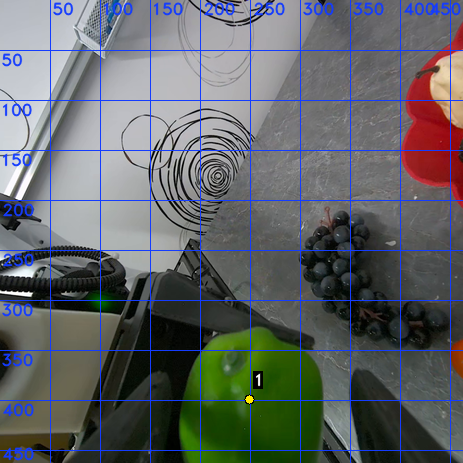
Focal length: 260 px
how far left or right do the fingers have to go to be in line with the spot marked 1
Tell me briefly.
0.2 cm to the left.
